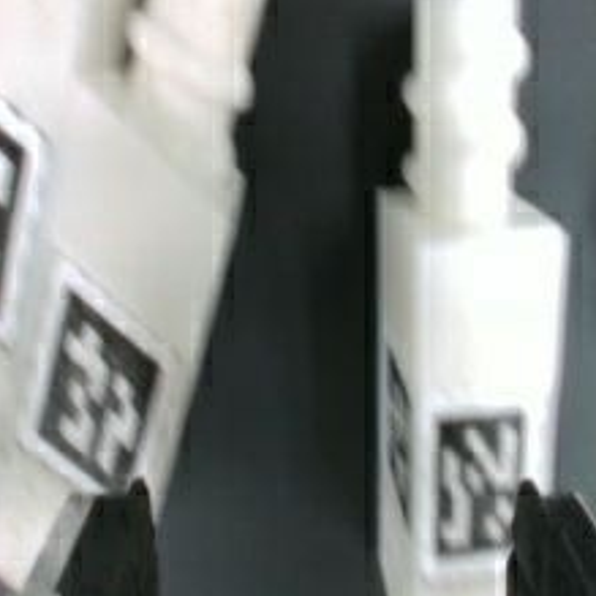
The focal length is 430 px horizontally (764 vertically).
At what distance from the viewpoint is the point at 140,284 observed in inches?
3.44

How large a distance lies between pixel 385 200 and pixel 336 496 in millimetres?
52

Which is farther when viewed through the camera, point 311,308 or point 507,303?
point 311,308

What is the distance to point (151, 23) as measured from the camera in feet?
0.284

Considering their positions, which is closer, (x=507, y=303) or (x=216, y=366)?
(x=507, y=303)

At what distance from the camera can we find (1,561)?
97 mm

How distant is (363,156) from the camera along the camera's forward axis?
4.36 inches

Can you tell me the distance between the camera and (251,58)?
0.105m

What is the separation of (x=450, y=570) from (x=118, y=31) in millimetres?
98

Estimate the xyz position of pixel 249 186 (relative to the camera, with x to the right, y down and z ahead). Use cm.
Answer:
(-1.3, -1.6, 11.1)

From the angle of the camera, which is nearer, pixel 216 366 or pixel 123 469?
pixel 123 469

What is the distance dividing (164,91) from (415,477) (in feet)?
0.231

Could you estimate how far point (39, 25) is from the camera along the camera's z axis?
0.080 meters

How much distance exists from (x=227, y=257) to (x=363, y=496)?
0.186 feet

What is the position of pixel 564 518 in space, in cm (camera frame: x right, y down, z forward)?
(4.5, 2.1, 7.2)

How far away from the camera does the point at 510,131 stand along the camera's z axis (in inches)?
3.58

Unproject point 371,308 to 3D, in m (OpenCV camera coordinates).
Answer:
(0.020, 0.002, 0.118)

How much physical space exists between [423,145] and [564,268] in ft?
0.178

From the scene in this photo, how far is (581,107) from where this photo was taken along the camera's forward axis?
0.363 feet

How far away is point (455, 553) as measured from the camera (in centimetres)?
9.8

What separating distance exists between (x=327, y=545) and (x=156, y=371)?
0.212ft
